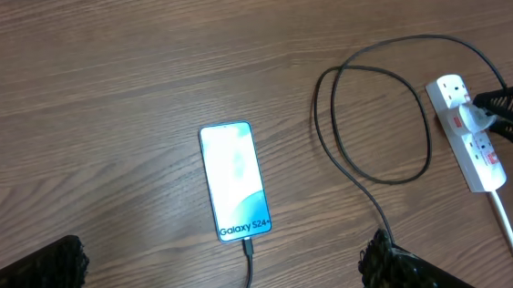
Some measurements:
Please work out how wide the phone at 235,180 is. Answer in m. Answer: I'd estimate 0.074 m.
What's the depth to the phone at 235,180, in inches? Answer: It's 16.0 in away.
